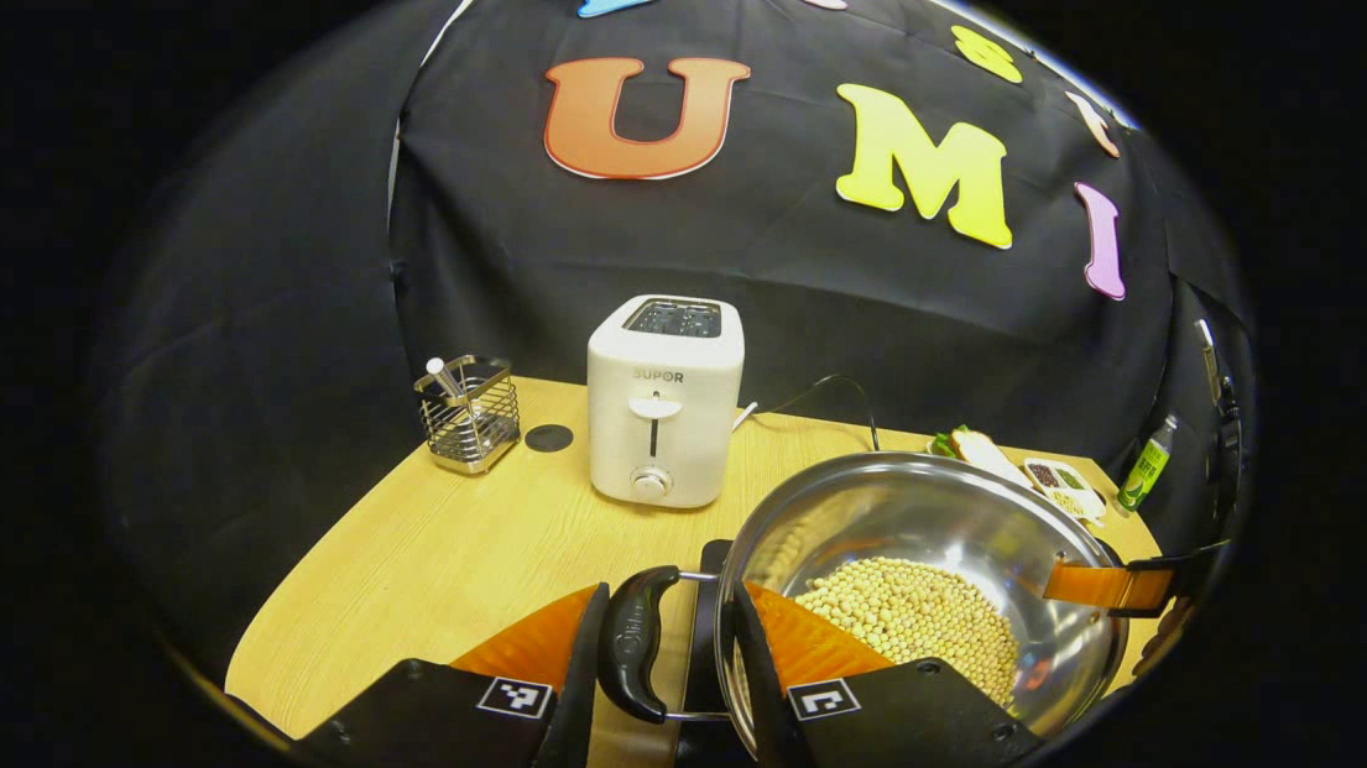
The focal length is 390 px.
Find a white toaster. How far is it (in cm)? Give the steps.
Location: (666, 397)
Edges: (588, 393), (736, 408)
Size in pixels = sqrt((736 - 588)^2 + (408 - 393)^2) = 149 px
True size: about 10.3 cm
Distance from the camera = focal length * true size / size in pixels = 390 * 10.3 / 149 = 27.0 cm
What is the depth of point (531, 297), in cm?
52.3
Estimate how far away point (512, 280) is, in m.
0.508
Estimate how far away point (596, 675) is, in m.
0.094
